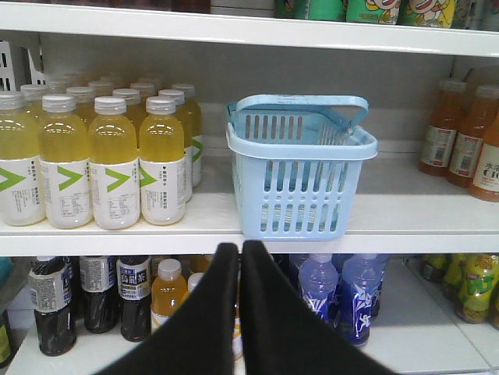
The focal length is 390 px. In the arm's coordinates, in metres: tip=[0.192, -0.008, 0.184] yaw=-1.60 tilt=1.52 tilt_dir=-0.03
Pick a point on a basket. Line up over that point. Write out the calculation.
Basket: at (295, 179)
Going straight down, the gripper lands at: (235, 331)
Error right in the picture ≈ 0.089 m
Error up in the picture ≈ 0.368 m
Picture right, in the arm's axes = (cos(yaw), sin(yaw)) = (cos(-1.60), sin(-1.60)) = (-0.029, -1.000)
Picture up, in the arm's axes = (-sin(yaw), cos(yaw)) = (1.000, -0.029)
Move = error right × picture right + error up × picture up = 0.089 × (-0.029, -1.000) + 0.368 × (1.000, -0.029) = (0.365, -0.100) m
New position = tip + move = (0.192, -0.008) + (0.365, -0.100) = (0.557, -0.108) m
Length of the move = √(0.365² + (-0.100)²) = 0.378 m
Lined up to begin with (within 0.02 m)? 0.378 ≥ 0.02, so no
